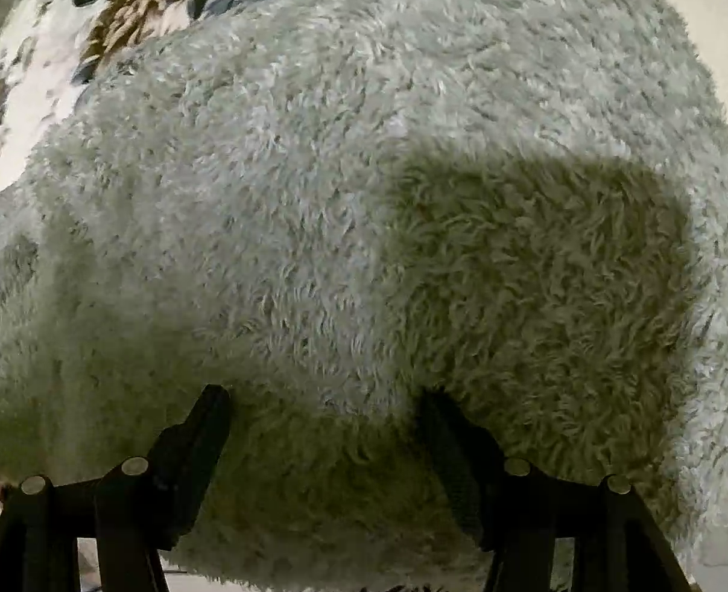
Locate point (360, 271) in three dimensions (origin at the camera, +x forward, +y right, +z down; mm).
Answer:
(100, -1, -6)

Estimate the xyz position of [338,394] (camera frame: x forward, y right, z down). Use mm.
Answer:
(101, -7, 28)

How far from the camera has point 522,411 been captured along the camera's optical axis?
0.302 ft

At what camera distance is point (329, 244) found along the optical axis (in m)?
0.10

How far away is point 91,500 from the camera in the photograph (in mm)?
57

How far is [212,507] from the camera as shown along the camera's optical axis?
0.337ft

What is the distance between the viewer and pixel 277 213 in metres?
0.10

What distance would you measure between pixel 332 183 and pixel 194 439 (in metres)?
0.08

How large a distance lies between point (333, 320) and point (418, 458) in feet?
0.15

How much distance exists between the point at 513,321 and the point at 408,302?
0.03m

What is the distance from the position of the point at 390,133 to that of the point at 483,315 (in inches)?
2.20

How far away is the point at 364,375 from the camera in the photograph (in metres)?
0.10

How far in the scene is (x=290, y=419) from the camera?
0.338 feet

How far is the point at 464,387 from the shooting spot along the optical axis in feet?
0.32

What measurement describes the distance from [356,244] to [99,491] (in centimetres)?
8.9

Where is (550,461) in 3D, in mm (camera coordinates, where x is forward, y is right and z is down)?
(88, 54, 46)

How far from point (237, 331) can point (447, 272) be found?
0.207ft

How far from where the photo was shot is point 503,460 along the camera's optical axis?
0.244 feet
